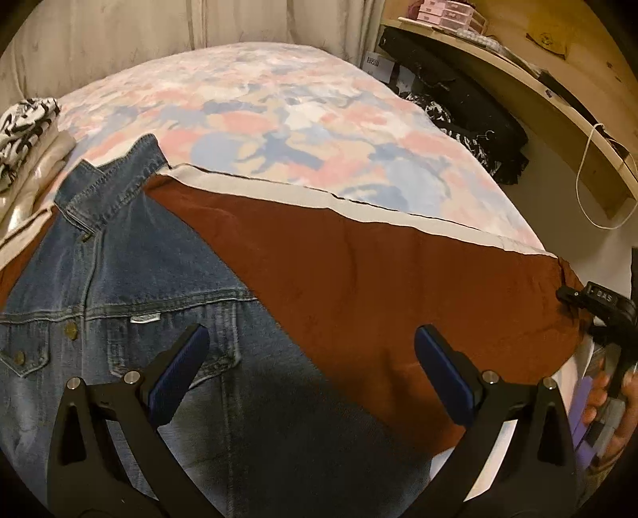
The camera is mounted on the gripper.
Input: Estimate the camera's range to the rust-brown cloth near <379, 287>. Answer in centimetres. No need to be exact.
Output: around 19 cm
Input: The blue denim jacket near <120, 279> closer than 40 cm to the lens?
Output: yes
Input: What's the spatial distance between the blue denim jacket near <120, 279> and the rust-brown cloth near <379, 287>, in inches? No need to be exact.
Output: around 9 in
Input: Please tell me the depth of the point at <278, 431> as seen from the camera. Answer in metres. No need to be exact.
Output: around 0.12 m
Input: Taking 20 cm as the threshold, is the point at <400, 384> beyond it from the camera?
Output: no
